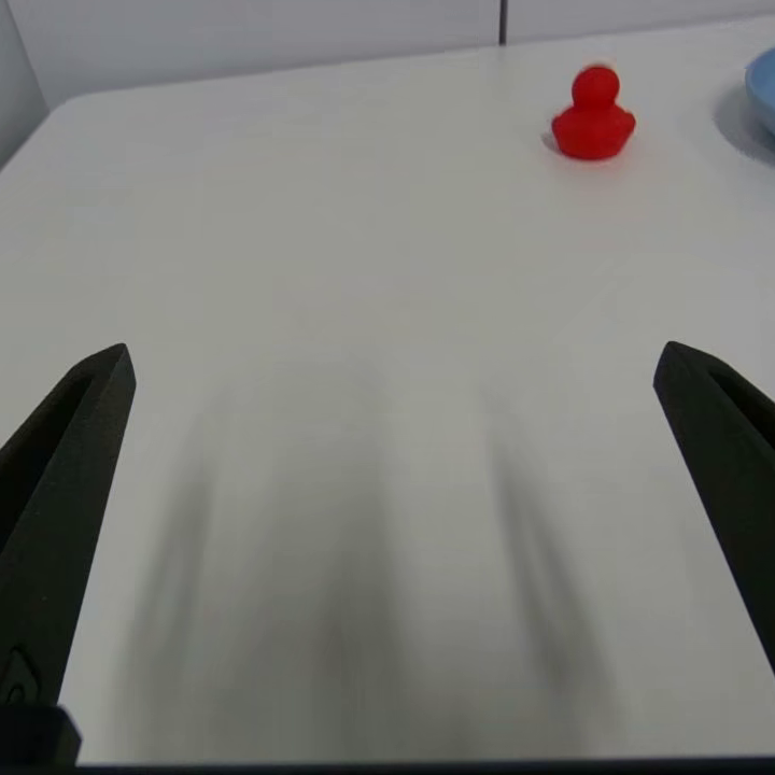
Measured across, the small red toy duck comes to 0.04 metres.
